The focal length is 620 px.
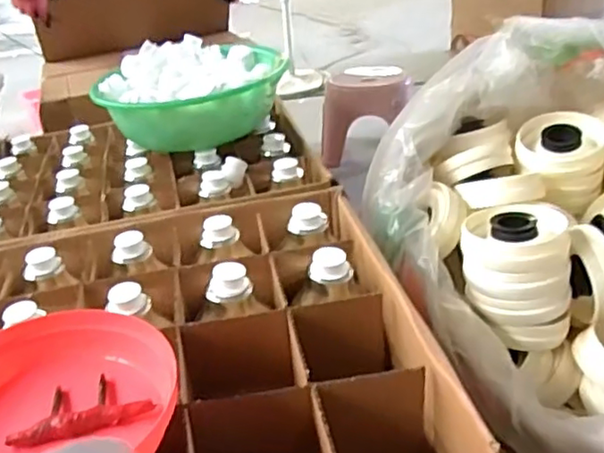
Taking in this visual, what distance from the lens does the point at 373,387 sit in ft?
1.973

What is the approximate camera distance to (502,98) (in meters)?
1.085

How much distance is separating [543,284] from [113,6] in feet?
5.244

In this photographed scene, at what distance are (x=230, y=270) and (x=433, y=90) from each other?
1.789ft

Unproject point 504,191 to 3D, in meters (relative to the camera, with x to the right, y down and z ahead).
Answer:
(0.316, -0.055, 1.012)

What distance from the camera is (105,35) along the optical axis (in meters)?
1.938

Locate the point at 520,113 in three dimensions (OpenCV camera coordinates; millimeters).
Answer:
(369, -194, 1098)

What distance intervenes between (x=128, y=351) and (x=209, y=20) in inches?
61.63

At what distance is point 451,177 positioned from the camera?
1046 mm

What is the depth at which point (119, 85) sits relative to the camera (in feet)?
3.688

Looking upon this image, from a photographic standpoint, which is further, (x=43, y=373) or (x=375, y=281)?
(x=375, y=281)

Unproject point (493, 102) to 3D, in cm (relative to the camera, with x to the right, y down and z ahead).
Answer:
(32.3, -21.1, 109.0)

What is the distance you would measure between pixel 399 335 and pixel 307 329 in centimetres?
10.2

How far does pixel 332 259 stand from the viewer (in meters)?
0.742

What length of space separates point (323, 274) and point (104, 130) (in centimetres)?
79.1

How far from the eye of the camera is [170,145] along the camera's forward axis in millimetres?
1081

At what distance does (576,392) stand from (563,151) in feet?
1.292

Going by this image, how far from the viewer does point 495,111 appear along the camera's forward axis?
3.599ft

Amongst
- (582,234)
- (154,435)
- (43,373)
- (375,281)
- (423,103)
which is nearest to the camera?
(154,435)

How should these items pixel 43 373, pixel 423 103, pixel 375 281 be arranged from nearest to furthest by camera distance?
1. pixel 43 373
2. pixel 375 281
3. pixel 423 103

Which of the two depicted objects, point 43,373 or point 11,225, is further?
point 11,225

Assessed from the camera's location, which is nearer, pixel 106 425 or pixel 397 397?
pixel 106 425

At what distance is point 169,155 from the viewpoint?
113.9 cm
